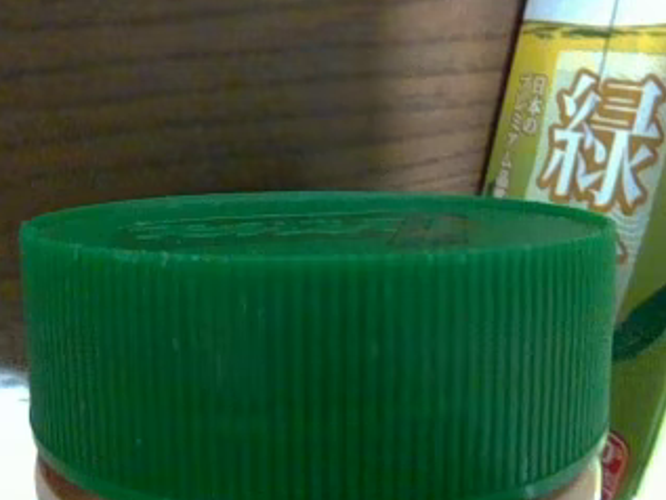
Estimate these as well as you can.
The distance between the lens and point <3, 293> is 10.6 centimetres.
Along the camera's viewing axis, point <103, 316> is 6.0 centimetres out.
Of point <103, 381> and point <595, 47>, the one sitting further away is point <595, 47>.
